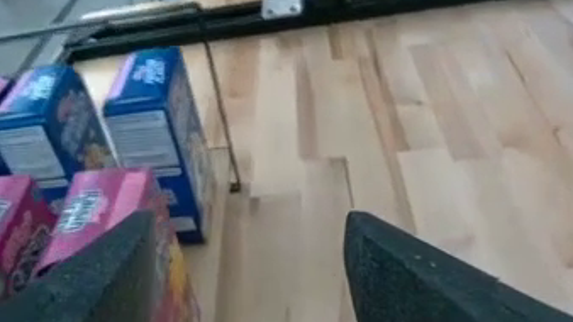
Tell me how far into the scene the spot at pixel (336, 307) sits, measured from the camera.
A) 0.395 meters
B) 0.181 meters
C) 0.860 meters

A) 0.395 meters

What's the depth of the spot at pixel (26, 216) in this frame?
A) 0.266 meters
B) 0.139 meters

A) 0.266 meters

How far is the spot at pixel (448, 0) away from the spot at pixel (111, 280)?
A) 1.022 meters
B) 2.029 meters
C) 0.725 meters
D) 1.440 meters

C) 0.725 meters

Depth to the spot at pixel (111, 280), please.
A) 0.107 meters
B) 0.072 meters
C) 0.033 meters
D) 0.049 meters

B) 0.072 meters

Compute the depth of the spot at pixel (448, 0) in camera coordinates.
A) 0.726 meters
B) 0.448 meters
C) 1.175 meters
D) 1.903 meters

A) 0.726 meters

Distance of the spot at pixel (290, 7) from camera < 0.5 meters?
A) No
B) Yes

A) No

